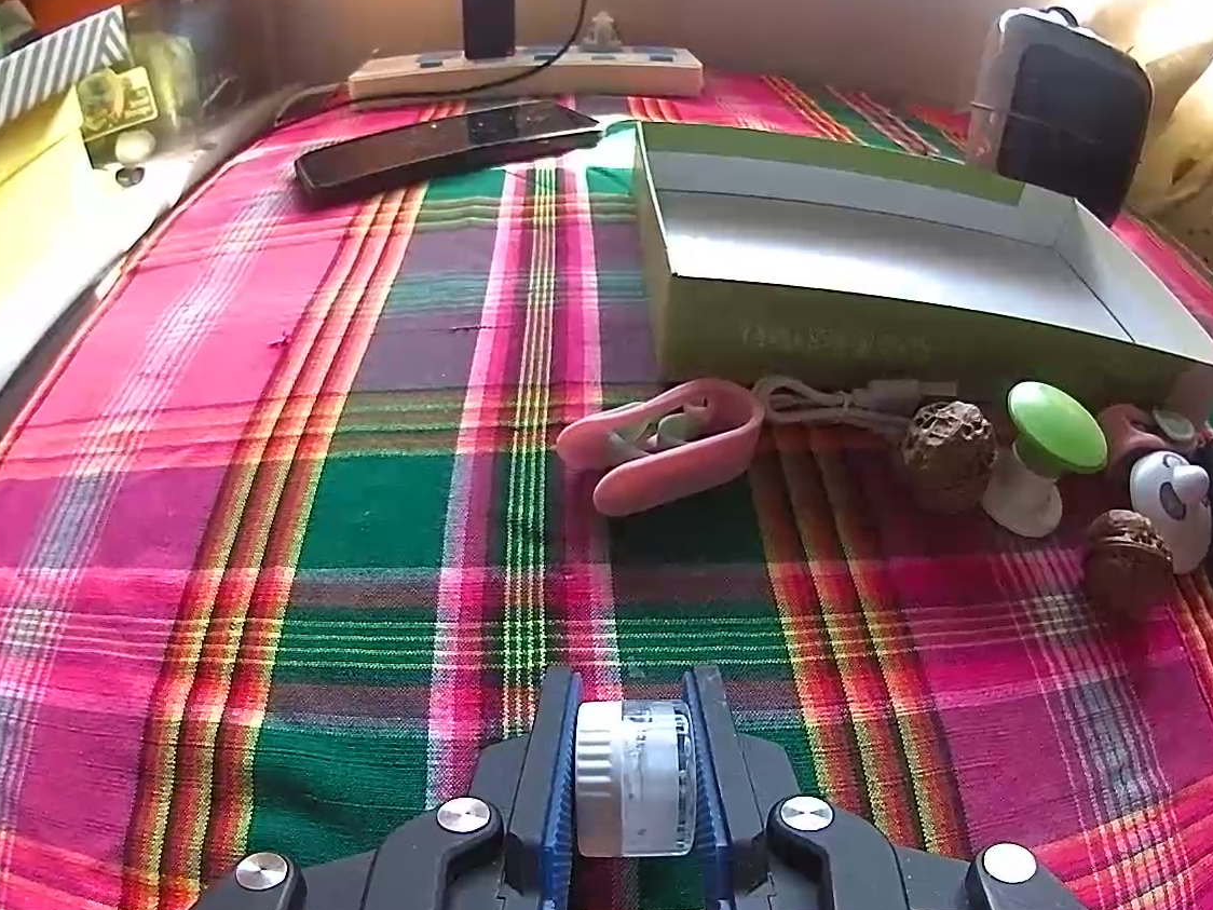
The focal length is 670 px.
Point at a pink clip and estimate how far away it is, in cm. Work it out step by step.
Position in the image: (668, 448)
Opposite edges: (595, 470), (763, 413)
Size in the image = √((763 - 595)² + (470 - 413)²) = 177 px
Actual size ≈ 4.4 cm
Depth = focal length · actual size / size in the image = 670 · 4.4 / 177 = 16.7 cm
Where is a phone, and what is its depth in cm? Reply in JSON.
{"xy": [344, 170], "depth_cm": 27.2}
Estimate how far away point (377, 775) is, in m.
0.116
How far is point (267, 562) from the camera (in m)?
0.144
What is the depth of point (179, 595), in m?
0.136
